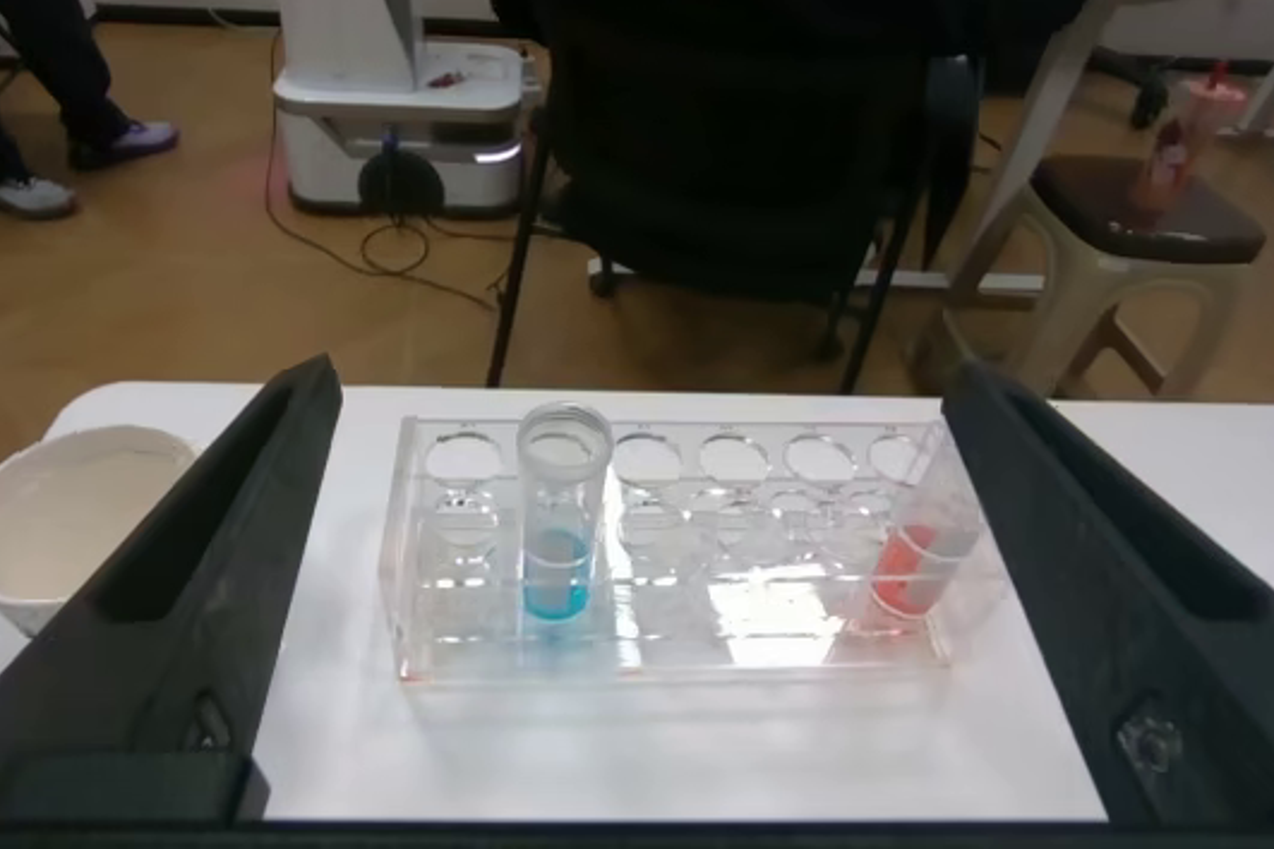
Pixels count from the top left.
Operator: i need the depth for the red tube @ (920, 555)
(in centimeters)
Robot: 29.2 cm
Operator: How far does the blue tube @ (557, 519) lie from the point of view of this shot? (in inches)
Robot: 10.2 in
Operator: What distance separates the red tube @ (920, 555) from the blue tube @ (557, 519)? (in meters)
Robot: 0.141 m
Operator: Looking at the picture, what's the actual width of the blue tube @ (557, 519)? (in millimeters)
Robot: 27 mm
